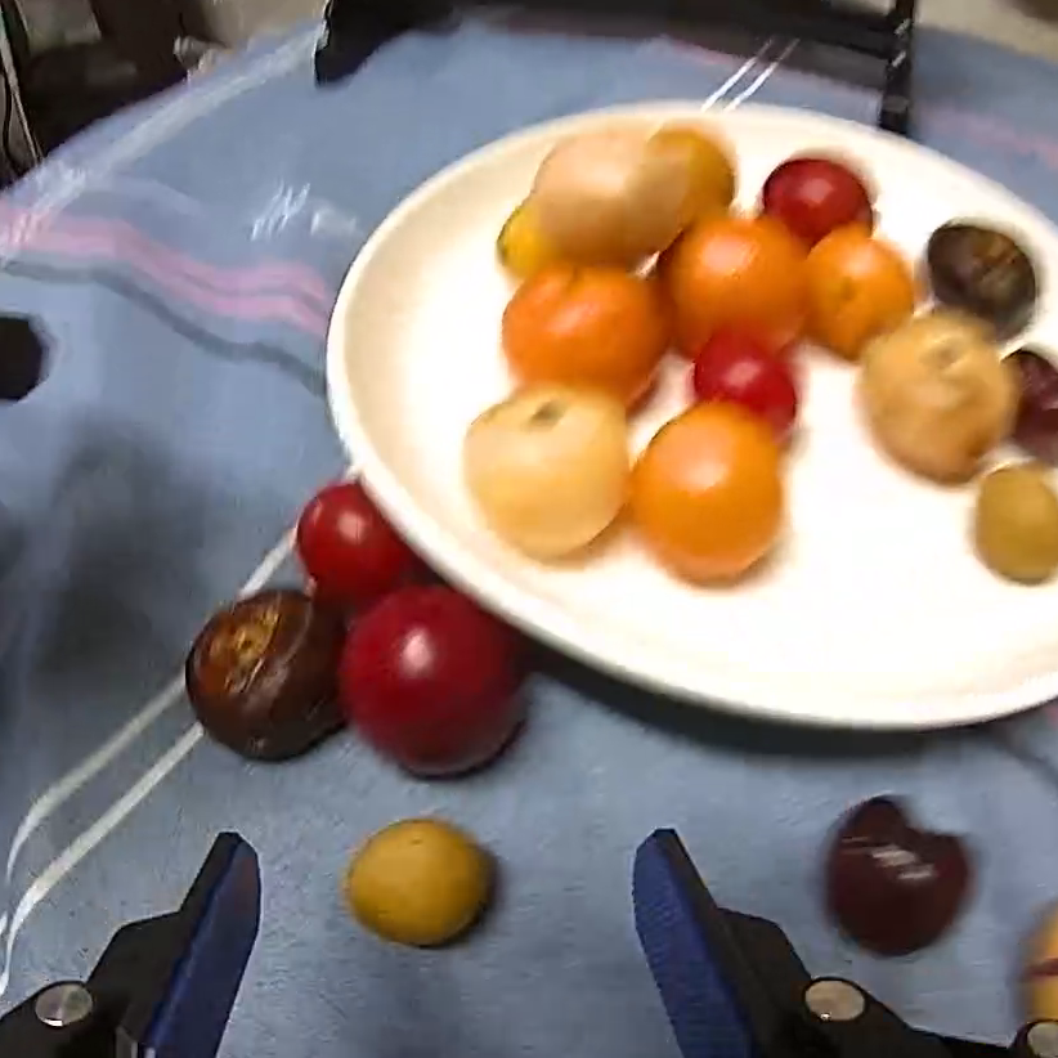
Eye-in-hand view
Query: Looking at the picture, what's the actual width of the small round speckled fruit at (421, 884)?
(A) 2.6 centimetres
(B) 4.7 centimetres
(C) 1.5 centimetres
Result: A
Query: Okay, the white plate at (872, 617) versus the small round speckled fruit at (421, 884): which one's closer to the camera?
(A) the small round speckled fruit
(B) the white plate
Result: A
Query: Report the depth value at the dark purple round fruit at (1050, 425).
(A) 7.4 centimetres
(B) 16.2 centimetres
Result: B
